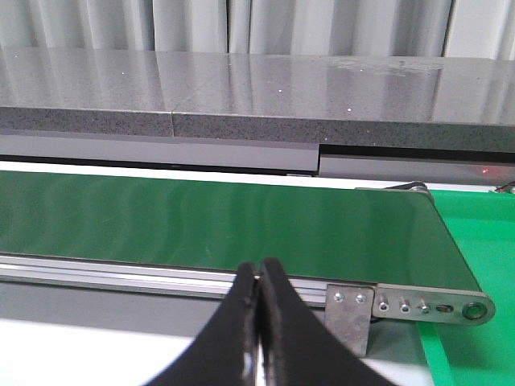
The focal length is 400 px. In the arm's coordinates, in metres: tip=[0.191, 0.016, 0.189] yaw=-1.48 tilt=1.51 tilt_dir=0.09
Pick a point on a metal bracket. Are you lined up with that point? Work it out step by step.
Metal bracket: at (349, 303)
Going straight down, the gripper lands: below the picture
Gap right in the picture ≈ 0.069 m
Gap up in the picture ≈ 0.140 m
Picture right, in the arm's axes = (cos(yaw), sin(yaw)) = (cos(-1.48), sin(-1.48)) = (0.091, -0.996)
Picture up, in the arm's axes = (-sin(yaw), cos(yaw)) = (0.996, 0.091)
Move = gap right * picture right + gap up * picture up = 0.069 * (0.091, -0.996) + 0.140 * (0.996, 0.091) = (0.146, -0.056) m
Goal = tip + move = (0.191, 0.016) + (0.146, -0.056) = (0.337, -0.040) m
Length of the move = sqrt(0.146^2 + (-0.056)^2) = 0.156 m
Lined up (within 0.02 m)? 0.156 >= 0.02, so no
